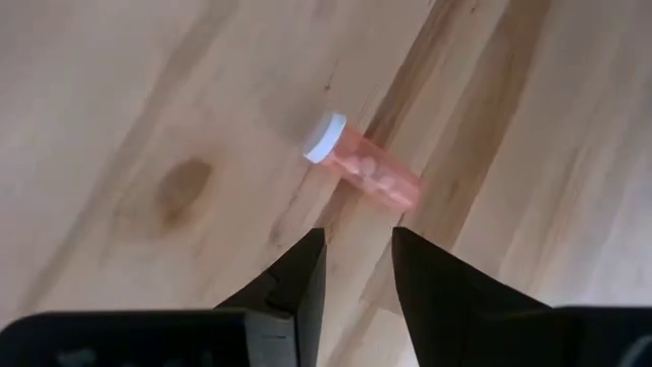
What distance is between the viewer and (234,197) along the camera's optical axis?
0.158m

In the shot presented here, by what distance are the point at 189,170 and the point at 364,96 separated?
3.84 inches

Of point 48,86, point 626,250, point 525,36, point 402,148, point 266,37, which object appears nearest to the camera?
point 48,86

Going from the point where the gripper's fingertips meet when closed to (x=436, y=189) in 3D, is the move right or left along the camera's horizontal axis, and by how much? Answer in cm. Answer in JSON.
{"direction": "right", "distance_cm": 5.2}

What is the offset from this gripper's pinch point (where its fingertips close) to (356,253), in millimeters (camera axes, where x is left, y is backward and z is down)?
(-2, -73, 20)

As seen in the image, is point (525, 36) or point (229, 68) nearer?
point (229, 68)

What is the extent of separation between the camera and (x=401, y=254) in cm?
9.2

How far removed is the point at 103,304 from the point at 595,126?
334 mm

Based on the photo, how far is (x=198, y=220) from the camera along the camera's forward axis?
0.153 m

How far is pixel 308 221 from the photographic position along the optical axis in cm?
17.2

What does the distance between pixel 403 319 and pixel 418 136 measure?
108mm

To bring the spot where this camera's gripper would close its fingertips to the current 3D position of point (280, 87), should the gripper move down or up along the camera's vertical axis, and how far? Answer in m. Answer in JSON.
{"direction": "up", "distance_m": 0.066}

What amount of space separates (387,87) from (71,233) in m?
0.166

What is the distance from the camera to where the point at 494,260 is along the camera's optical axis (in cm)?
21.8

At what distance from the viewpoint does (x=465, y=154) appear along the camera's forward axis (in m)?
0.207

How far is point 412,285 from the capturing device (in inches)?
3.38

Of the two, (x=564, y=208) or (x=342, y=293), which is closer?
(x=342, y=293)

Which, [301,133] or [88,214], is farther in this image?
[301,133]

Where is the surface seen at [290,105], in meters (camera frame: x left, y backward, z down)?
(0.021, -0.167, -0.039)

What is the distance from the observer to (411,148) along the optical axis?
193mm

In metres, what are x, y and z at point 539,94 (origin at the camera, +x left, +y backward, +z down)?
(-0.145, -0.229, -0.062)

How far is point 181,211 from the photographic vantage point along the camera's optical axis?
150 mm

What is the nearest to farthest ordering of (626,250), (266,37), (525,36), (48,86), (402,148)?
1. (48,86)
2. (266,37)
3. (402,148)
4. (525,36)
5. (626,250)

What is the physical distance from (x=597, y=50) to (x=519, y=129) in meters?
0.103

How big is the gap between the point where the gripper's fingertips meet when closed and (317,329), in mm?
35

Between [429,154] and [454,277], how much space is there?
137mm

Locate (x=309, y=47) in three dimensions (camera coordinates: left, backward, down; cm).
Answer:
(1.2, -17.0, -7.0)
